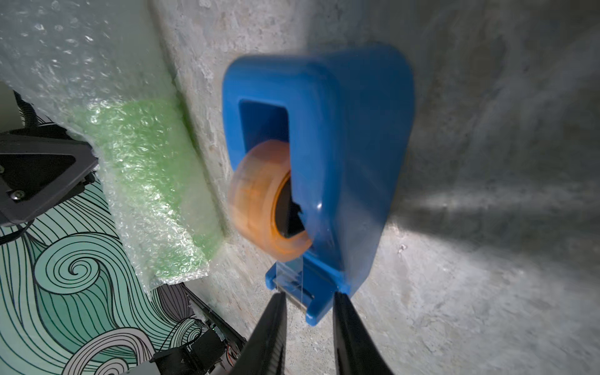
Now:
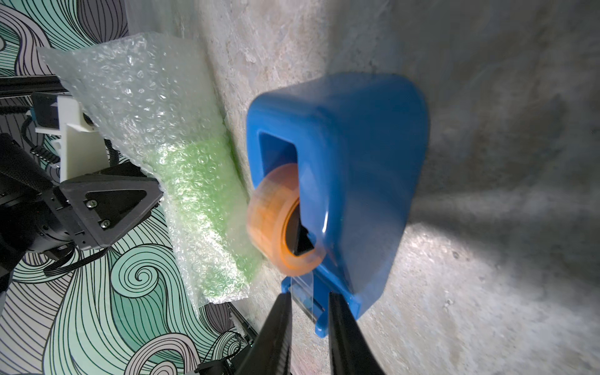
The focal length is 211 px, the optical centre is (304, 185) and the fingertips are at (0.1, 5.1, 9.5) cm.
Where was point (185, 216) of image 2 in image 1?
[128, 187]
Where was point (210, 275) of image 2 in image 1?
[163, 254]
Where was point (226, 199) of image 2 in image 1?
[178, 168]
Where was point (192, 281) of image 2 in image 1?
[140, 260]
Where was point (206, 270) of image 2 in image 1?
[158, 249]
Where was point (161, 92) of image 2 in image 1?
[86, 32]
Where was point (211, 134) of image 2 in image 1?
[157, 92]
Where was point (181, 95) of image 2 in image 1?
[115, 40]
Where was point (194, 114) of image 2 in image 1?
[133, 66]
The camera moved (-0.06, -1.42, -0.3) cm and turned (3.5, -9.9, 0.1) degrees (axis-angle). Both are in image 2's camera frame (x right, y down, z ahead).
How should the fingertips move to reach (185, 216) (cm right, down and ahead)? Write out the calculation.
Match in image 1: (128, 187)
Lens distortion: small, but non-square pixels can throw off triangulation
Depth ≈ 21.3 cm
Right of the camera ≈ -12.1 cm
Down from the camera ≈ 2.9 cm
Offset = (right, down, depth) - fingertips = (-12.1, 2.9, 21.3) - (0.1, 5.1, 9.5) = (-12.2, -2.2, 11.8) cm
Is that point where the fingertips would close? no
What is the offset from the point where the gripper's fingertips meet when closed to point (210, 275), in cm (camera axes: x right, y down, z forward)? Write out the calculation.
Match in image 1: (163, 254)
Lens distortion: small, but non-square pixels can throw off triangulation
Depth ≈ 23.5 cm
Right of the camera ≈ -10.5 cm
Down from the camera ≈ 9.4 cm
Offset = (right, down, depth) - fingertips = (-10.5, 9.4, 23.5) - (0.1, 5.1, 9.5) = (-10.6, 4.3, 14.0) cm
Is that point where the fingertips would close? no
